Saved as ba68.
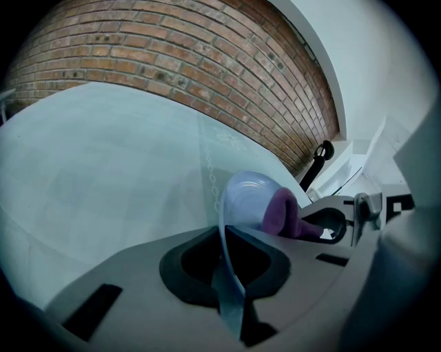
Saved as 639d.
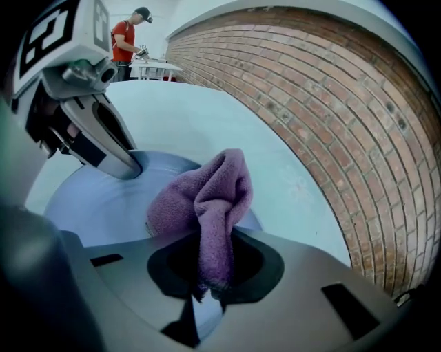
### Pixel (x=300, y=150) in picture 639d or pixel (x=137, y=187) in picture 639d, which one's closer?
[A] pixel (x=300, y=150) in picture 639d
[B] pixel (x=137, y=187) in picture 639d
B

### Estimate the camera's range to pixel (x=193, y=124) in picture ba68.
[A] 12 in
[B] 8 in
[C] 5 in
A

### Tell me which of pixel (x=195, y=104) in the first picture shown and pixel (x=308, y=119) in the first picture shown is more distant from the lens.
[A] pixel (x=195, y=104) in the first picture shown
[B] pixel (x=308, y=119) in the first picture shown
B

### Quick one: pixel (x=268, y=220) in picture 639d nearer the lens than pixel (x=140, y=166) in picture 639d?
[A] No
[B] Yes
A

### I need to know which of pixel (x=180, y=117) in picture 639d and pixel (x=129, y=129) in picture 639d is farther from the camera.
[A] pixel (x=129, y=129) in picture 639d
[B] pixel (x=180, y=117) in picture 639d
B

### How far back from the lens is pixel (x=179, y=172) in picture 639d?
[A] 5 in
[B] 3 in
A

